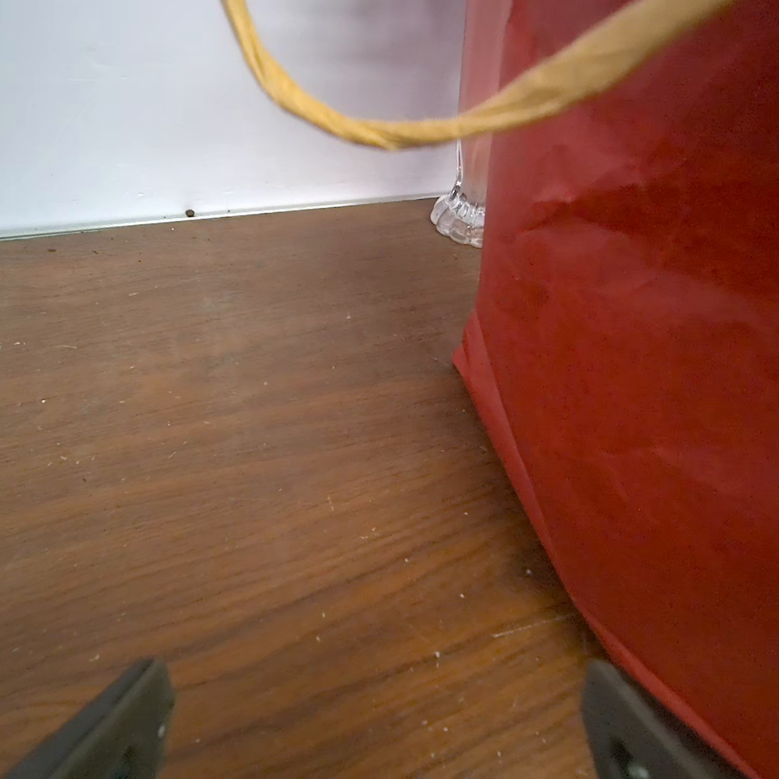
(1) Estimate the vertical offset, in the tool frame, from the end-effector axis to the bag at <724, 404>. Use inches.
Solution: Up by 1.5 inches
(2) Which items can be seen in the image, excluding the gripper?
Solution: A red paper bag with a yellowish twisted handle and a clear glass-like object with a scalloped base
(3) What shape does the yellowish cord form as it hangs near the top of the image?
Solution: A curved, drooping loop
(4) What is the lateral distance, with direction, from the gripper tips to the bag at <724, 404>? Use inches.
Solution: Right by 3.7 inches
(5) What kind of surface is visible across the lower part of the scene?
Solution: The surface is brown with a wood grain and is scattered with small specks of debris.
